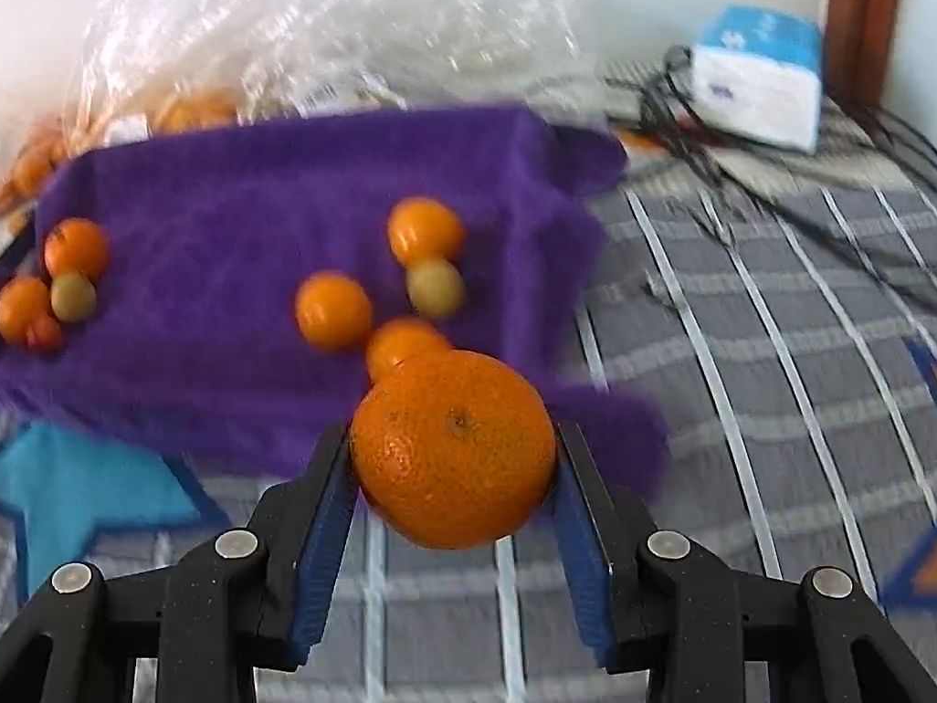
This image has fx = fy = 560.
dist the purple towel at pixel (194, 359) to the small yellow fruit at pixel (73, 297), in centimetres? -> about 9.3 cm
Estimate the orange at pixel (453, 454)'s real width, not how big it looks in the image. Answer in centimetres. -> about 3.9 cm
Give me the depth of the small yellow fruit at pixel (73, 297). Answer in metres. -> about 0.254 m
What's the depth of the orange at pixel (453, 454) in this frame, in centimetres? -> about 9.8 cm
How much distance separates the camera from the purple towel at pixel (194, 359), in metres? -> about 0.237 m
